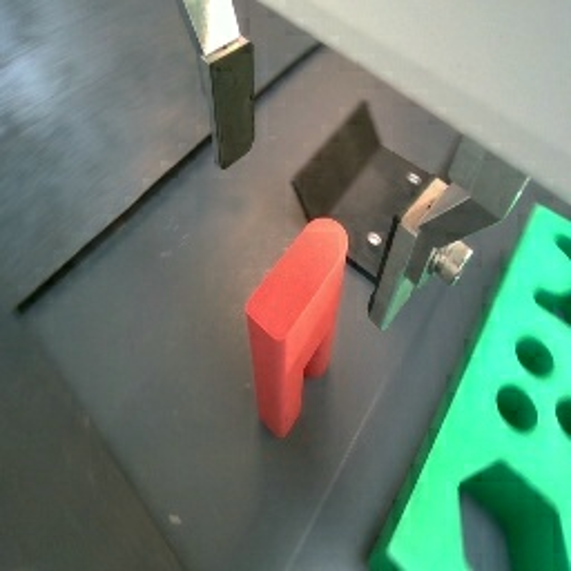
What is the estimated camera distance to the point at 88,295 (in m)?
0.291

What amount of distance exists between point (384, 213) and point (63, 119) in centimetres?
28.9

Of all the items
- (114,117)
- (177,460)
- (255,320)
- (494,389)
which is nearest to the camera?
(255,320)

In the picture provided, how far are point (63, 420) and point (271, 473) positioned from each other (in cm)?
13.7

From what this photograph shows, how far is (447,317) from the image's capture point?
27.9cm

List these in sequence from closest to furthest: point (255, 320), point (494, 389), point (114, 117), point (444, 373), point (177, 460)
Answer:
point (255, 320)
point (494, 389)
point (177, 460)
point (444, 373)
point (114, 117)

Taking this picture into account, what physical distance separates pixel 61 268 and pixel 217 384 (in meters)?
0.161

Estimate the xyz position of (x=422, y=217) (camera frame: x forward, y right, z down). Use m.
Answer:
(0.102, 0.042, -0.015)

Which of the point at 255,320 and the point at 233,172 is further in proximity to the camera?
the point at 233,172

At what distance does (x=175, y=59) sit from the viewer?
0.353 metres

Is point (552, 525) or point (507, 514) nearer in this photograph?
point (552, 525)

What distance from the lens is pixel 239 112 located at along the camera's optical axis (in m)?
0.153

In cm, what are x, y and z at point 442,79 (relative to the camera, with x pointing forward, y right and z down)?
(6.6, 3.1, -3.0)

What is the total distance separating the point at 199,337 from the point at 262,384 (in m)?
0.088

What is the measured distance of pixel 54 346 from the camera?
26.9cm

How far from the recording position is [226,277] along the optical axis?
0.298 meters

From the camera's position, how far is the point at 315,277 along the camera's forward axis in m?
0.172

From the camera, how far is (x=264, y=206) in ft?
1.103

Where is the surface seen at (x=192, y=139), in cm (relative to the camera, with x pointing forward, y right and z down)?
(35.8, -8.8, -11.4)

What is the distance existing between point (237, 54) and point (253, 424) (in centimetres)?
17.4

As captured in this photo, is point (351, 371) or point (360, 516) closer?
point (360, 516)

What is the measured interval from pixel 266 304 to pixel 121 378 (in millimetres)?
151

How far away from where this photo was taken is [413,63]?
6.9 centimetres
